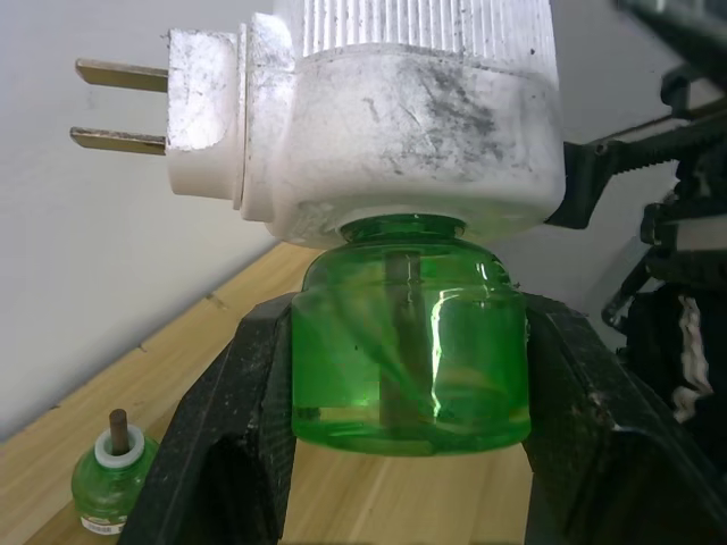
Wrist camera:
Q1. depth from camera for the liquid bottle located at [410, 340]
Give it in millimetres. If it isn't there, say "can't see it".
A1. 69mm

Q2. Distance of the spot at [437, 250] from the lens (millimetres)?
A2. 73mm

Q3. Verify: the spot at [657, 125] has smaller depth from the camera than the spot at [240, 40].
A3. No

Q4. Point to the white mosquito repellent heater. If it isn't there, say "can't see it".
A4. [399, 125]

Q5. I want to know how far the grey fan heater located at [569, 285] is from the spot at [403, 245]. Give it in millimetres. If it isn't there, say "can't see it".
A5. can't see it

